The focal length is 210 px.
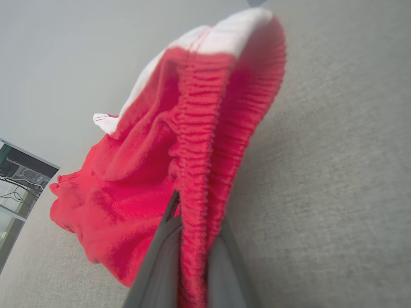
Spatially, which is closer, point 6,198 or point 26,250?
point 26,250

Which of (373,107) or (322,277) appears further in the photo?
(373,107)

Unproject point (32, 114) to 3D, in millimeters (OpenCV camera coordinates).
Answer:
(-626, -147, 727)

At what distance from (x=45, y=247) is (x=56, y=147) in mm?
745

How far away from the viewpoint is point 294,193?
9.9cm

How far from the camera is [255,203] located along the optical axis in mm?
108

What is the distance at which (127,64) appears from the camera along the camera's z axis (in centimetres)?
61.6

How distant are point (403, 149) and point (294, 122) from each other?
4.9 centimetres

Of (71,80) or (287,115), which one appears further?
(71,80)

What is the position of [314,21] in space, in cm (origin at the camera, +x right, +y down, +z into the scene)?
(8.0, -9.8, 16.5)

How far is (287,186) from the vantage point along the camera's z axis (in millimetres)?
102

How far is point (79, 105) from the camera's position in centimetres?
71.0

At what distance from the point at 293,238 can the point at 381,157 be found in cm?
4.7

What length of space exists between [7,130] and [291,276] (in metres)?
1.08

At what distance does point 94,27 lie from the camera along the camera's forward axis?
0.54 meters

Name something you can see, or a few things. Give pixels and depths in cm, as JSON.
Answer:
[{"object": "garment", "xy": [157, 170], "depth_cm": 13.1}]

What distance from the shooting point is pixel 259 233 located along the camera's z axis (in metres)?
0.10

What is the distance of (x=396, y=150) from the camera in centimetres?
8.4
